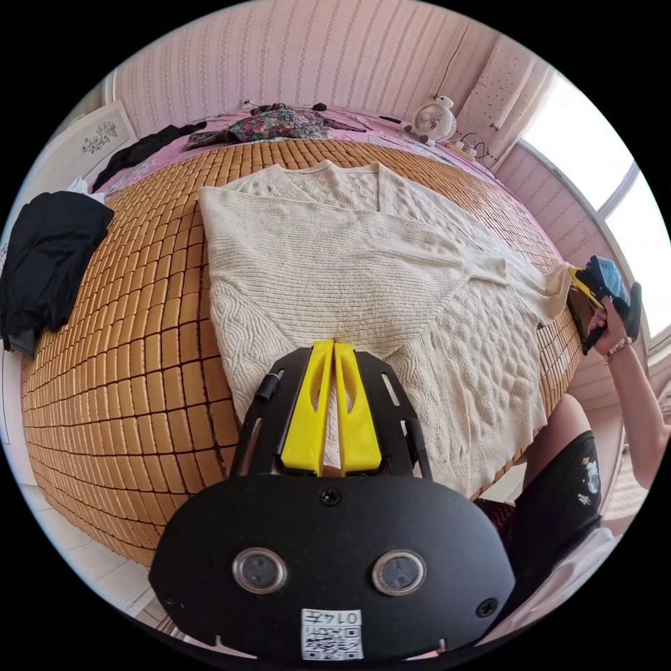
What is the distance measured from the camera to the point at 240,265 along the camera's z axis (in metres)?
0.174

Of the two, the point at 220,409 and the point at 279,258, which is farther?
the point at 279,258

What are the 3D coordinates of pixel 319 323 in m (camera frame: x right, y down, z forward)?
(-0.018, -0.017, 0.178)

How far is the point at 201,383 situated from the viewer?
0.491 feet

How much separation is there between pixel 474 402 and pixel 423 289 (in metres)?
0.142

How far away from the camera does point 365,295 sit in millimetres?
195

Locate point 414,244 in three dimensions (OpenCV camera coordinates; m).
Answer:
(0.111, -0.142, 0.255)

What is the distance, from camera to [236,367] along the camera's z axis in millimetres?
133

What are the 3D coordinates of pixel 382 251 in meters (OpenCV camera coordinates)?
(0.054, -0.113, 0.228)

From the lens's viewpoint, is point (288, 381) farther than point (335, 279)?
No

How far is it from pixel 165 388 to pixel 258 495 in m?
0.174

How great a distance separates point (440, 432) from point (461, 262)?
0.830 feet

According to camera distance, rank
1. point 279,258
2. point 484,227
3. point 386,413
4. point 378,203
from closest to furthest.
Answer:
1. point 386,413
2. point 279,258
3. point 378,203
4. point 484,227

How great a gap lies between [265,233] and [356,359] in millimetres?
195

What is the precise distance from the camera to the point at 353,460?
0.061 m

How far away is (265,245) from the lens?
0.645 feet

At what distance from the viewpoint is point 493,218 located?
40.7 cm

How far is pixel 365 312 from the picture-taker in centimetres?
18.8

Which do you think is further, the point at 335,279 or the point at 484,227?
the point at 484,227

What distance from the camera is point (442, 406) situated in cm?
17.1

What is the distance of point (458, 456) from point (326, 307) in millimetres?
203

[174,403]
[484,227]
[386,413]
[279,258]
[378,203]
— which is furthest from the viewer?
[484,227]

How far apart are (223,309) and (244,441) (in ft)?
0.413
